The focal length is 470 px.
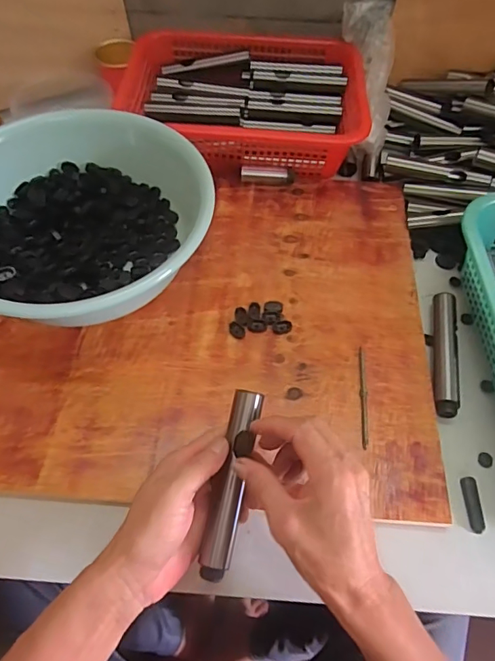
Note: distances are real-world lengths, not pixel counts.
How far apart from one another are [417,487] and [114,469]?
28.9 cm

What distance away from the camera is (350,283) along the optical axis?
57.1cm

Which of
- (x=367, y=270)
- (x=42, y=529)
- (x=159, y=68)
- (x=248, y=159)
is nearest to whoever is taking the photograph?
(x=42, y=529)

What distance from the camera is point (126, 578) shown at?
32.5 cm

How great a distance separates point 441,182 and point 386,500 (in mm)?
440

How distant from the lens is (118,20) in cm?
69.8

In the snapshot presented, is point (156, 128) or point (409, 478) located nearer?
point (409, 478)

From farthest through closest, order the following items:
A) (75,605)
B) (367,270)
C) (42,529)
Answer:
(367,270) → (42,529) → (75,605)

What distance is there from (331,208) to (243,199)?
12.1cm

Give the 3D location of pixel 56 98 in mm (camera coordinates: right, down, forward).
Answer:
(-294, -357, 724)

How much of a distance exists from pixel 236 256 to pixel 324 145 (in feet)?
0.65

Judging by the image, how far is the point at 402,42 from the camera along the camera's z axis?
27.39 inches

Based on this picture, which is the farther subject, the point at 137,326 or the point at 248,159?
the point at 248,159

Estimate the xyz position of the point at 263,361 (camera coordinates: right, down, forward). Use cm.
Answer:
(1.7, 3.4, 51.4)

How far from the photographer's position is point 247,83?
0.73 metres

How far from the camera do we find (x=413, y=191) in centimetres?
65.2

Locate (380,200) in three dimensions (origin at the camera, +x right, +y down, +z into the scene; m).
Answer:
(0.185, -0.180, 0.651)

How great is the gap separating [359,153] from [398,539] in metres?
0.51

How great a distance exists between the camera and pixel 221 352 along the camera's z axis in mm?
518

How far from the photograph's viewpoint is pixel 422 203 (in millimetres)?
640

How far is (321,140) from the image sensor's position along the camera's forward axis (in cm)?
62.9

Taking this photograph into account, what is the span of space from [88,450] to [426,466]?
1.081 ft

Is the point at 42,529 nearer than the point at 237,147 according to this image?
Yes
